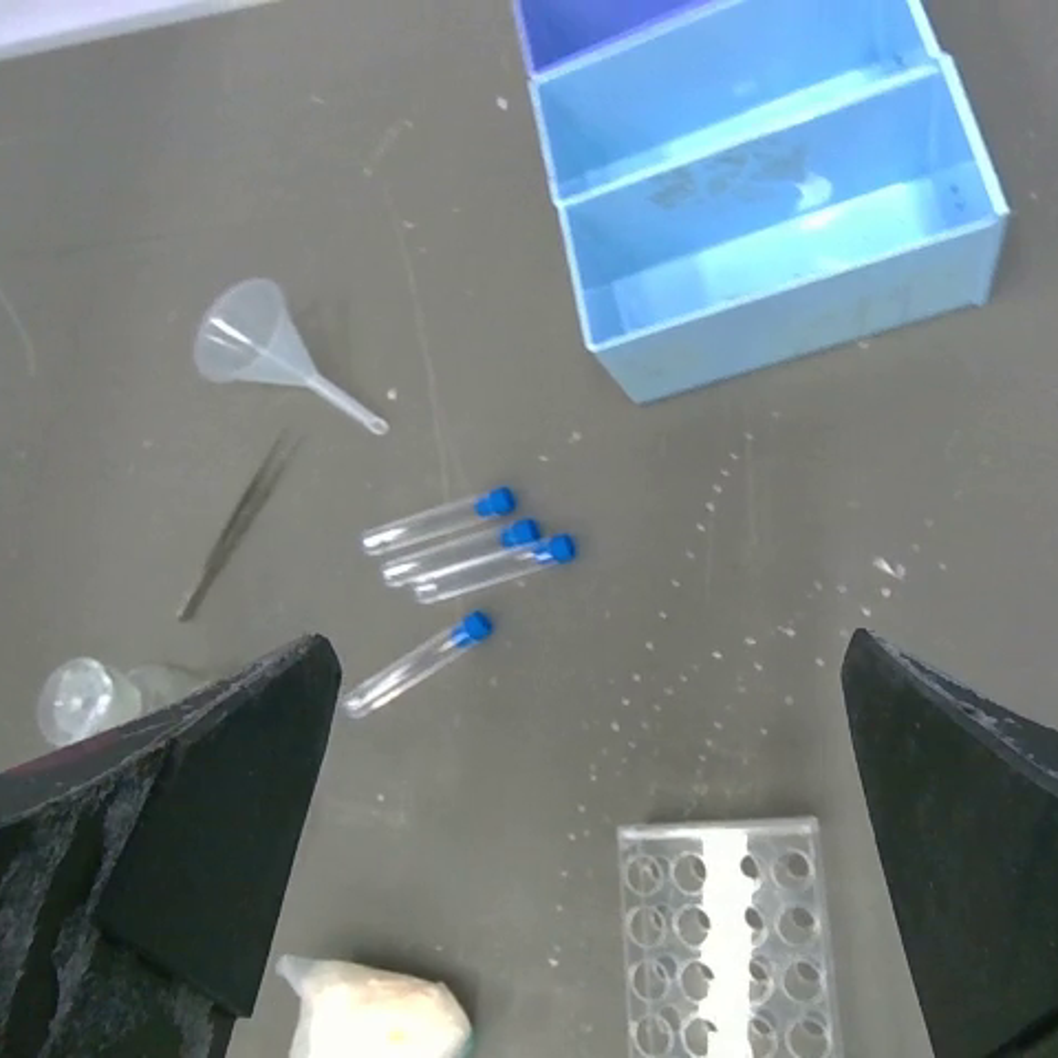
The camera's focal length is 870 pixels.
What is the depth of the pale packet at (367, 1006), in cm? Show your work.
Actual size ≈ 6.8 cm
Edges: (300, 1006), (461, 1006)
Size in the image = 461 − 300 = 161 px
Distance = focal length × actual size / size in the image = 870 × 6.8 / 161 = 36.7 cm
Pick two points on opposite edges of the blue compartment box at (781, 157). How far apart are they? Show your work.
Actual size ≈ 17.0 cm
Edges: (556, 207), (974, 115)
Size in the image = √((974 − 556)² + (207 − 115)²) = 428 px
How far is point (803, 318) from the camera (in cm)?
36.7
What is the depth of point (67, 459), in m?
0.537
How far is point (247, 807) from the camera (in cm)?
11.2
